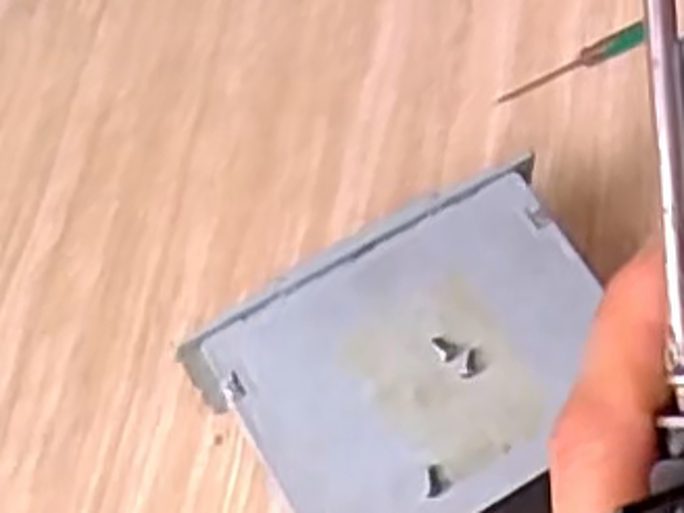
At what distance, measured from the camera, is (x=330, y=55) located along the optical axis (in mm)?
702

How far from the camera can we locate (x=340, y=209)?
672 millimetres

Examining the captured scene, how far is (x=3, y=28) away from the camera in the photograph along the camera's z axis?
726mm

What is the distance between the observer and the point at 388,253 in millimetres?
555

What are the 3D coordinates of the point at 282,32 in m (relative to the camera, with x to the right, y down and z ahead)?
(-0.035, -0.135, 0.718)

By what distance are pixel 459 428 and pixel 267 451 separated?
0.085 meters

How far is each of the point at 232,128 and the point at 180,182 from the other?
0.139 feet

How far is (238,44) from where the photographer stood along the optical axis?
733 mm

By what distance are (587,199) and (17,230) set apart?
12.43 inches

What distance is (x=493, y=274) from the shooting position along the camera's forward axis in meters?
0.552

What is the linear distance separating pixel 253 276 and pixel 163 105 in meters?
0.113

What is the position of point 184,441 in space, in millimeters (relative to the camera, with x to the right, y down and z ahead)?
(-81, 96, 644)

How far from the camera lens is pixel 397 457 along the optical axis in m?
0.523

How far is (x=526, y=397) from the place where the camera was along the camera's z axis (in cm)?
53.1

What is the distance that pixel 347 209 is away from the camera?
26.44 inches

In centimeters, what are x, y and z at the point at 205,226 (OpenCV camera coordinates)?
(-7.6, -1.8, 68.4)
